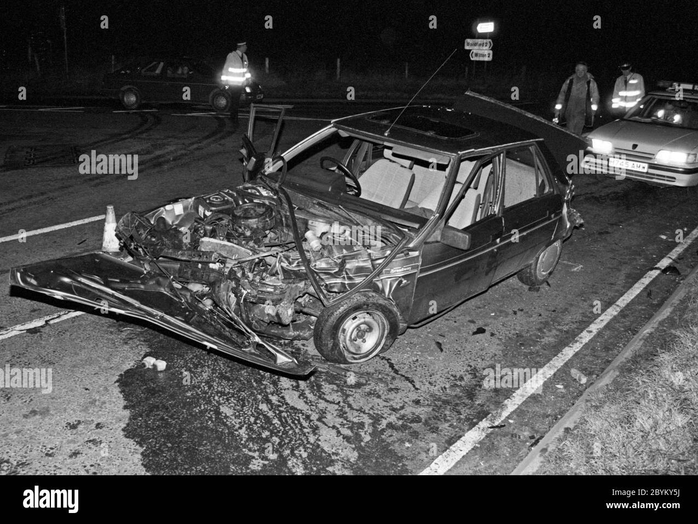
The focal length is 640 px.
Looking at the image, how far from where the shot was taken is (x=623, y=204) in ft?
33.3

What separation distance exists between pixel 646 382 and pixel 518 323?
1.40 metres

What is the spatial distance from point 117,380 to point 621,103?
1099 centimetres

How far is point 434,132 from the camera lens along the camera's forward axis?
5841mm

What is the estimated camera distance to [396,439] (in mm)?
4440

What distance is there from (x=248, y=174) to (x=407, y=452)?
11.2ft

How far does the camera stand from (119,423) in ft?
14.4

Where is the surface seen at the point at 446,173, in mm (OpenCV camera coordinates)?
(829, -752, 5470)

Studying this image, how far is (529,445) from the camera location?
449 cm

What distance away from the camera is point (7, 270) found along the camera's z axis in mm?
6666

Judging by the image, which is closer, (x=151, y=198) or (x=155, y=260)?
(x=155, y=260)

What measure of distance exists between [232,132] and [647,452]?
1121 cm

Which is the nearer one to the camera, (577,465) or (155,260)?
(577,465)

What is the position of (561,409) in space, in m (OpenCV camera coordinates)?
(1.64, 1.13, 4.95)

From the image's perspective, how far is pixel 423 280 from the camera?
17.3 ft

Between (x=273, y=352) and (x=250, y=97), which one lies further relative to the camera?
(x=250, y=97)

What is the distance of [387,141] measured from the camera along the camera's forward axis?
574 centimetres

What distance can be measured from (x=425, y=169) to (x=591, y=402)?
2521mm

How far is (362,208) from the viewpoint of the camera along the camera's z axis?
5.56m

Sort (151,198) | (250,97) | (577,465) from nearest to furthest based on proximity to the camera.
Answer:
(577,465)
(151,198)
(250,97)

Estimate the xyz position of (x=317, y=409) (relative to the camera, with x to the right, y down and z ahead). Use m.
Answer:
(-0.23, 1.08, 4.69)

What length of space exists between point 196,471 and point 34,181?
7.39 meters

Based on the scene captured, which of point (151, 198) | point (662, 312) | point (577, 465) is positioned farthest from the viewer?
point (151, 198)
